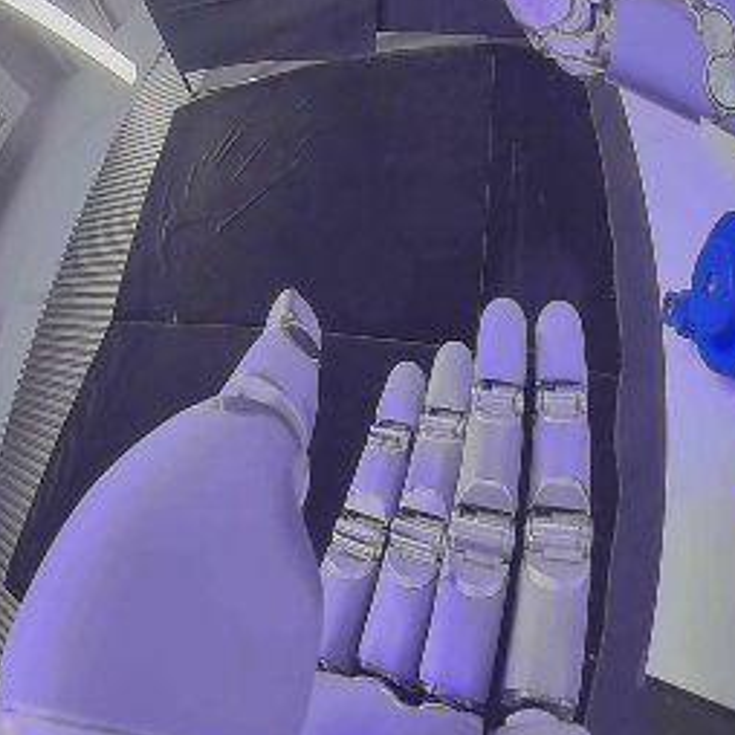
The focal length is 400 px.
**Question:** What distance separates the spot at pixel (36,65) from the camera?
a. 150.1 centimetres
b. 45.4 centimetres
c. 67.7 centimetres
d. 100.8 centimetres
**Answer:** a. 150.1 centimetres

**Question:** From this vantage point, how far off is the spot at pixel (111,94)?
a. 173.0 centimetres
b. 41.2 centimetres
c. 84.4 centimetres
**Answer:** a. 173.0 centimetres

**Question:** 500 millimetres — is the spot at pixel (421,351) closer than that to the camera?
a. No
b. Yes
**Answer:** a. No

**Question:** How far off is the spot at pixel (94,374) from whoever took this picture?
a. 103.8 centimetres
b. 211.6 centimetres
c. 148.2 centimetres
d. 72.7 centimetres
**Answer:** a. 103.8 centimetres

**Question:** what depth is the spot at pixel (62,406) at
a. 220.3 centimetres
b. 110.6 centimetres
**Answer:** b. 110.6 centimetres

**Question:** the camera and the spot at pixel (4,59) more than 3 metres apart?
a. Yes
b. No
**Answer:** b. No

